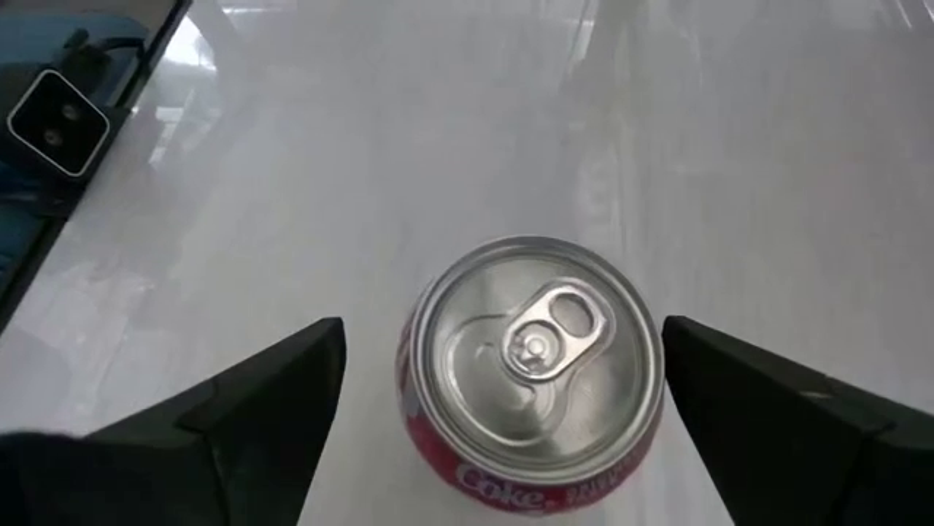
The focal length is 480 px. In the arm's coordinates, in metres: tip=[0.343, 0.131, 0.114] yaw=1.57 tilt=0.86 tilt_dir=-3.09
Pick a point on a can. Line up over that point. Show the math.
Can: at (533, 364)
Going straight down, the gripper lands at: (511, 345)
Error right in the picture ≈ 0.004 m
Error up in the picture ≈ -0.007 m
Picture right, in the arm's axes = (cos(yaw), sin(yaw)) = (cos(1.57), sin(1.57)) = (0.001, 1.000)
Picture up, in the arm's axes = (-sin(yaw), cos(yaw)) = (-1.000, 0.001)
Move = error right * picture right + error up * picture up = 0.004 * (0.001, 1.000) + (-0.007) * (-1.000, 0.001) = (0.007, 0.004) m
New position = tip + move = (0.343, 0.131) + (0.007, 0.004) = (0.350, 0.135) m
Length of the move = sqrt(0.007^2 + 0.004^2) = 0.008 m
Lined up before moving (within 0.02 m)? 0.008 < 0.02, so yes
